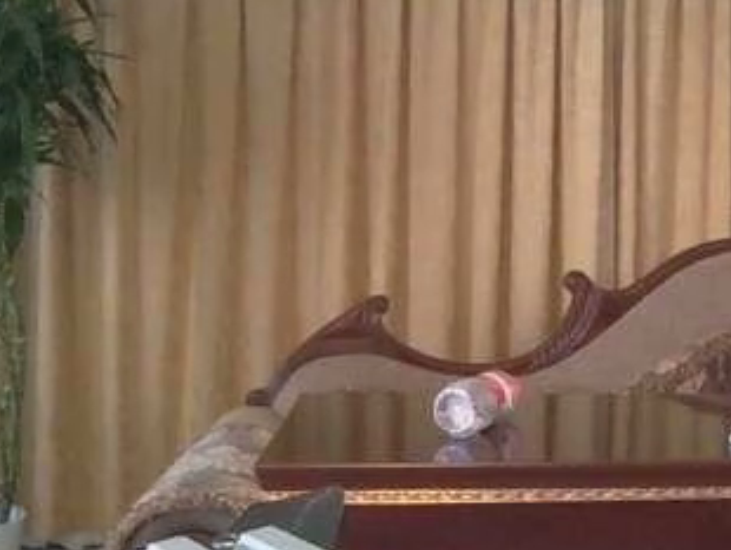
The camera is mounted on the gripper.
The picture puts the spot at 371,234 at a depth of 10.3 feet.
The spot at 60,208 is at a depth of 10.3 feet.
The z-distance from the camera to the spot at 725,277 is 8.3 feet.
Out of the spot at 604,378 and the spot at 218,336, closest to the camera is the spot at 604,378.
The spot at 569,362 appears at a camera distance of 8.4 feet.
